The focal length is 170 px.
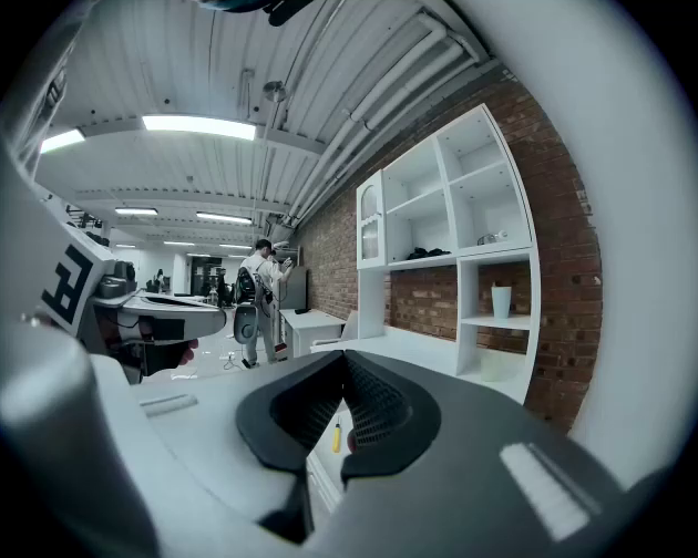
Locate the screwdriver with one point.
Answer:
[337,437]

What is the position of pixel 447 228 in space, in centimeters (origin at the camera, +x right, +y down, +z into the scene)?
(56.9, -28.9, 86.8)

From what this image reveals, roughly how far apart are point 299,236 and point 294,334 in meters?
2.842

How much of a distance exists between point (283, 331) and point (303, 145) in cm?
259.6

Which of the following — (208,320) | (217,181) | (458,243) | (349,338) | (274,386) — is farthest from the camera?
(217,181)

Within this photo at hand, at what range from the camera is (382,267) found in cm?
104.8

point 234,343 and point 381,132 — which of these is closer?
point 381,132

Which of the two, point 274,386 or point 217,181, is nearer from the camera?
point 274,386

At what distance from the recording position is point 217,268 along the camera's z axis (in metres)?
3.676

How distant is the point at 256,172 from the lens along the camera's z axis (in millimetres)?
2261

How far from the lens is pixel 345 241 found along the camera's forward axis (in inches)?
80.37

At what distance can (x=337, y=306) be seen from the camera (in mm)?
2150

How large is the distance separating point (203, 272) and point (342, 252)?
3.937 m

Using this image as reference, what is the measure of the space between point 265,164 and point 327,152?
1271mm

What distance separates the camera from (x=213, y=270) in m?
3.610

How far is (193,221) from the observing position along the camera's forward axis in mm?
3346

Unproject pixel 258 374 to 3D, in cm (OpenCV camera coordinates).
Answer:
(-4.1, 4.4, 6.6)

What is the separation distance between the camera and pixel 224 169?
203.8 centimetres
